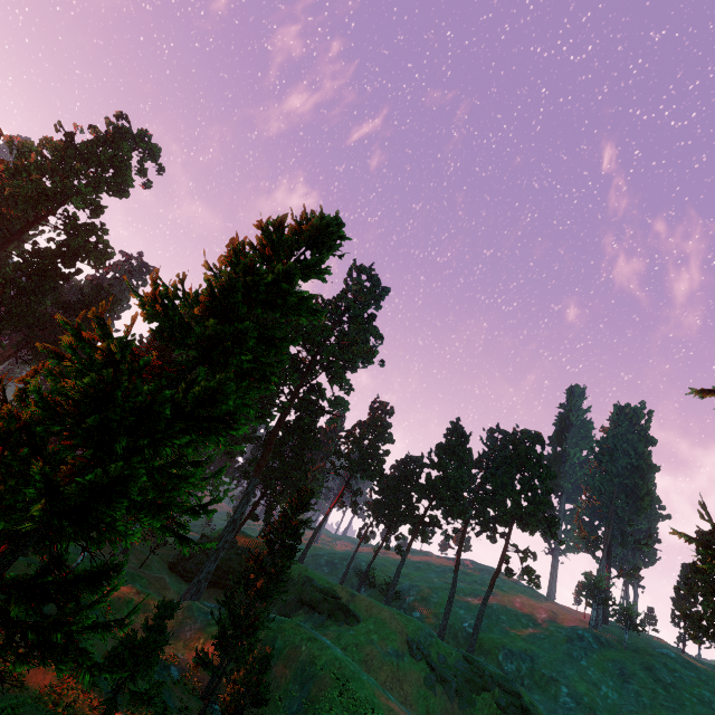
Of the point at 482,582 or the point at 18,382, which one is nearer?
the point at 18,382

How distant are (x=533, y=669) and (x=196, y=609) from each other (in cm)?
4724

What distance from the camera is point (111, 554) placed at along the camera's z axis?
4206cm

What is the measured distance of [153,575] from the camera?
40.8 metres

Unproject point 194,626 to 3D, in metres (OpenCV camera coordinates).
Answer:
(-15.05, 24.87, 33.09)

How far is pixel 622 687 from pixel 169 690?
6039 centimetres

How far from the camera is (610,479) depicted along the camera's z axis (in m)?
78.1

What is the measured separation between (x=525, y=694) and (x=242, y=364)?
53.4 metres

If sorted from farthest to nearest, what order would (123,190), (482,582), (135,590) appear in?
(482,582) → (123,190) → (135,590)

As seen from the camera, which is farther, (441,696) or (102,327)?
(441,696)

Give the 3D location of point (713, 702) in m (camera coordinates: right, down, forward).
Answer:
(49.73, 48.17, 49.97)

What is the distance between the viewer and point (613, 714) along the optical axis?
1784 inches

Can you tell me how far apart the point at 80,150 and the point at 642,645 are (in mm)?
126138

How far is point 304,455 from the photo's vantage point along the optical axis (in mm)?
53938

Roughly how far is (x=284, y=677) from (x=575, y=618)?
6504cm

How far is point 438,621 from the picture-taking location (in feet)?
190

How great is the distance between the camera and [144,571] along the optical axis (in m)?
41.1

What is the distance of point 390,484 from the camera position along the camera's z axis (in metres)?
62.1

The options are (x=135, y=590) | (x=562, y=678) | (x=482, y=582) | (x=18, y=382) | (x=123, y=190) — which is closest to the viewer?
(x=18, y=382)

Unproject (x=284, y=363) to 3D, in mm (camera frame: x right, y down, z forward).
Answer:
(-2843, 239, 13891)

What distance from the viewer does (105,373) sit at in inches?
336

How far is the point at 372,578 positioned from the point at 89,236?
7103cm

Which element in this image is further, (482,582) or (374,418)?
(482,582)
